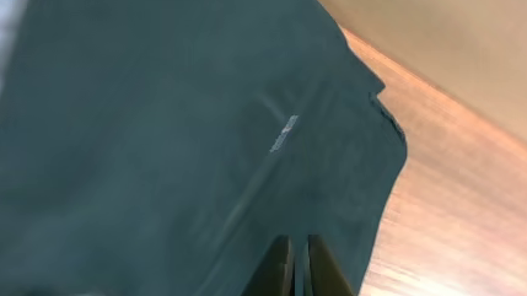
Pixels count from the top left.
- fingers to the stitched black cloth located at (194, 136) forward along the gripper's axis: 12.8 cm
- the stitched black cloth offset from gripper (L/R): 6.1 cm to the left
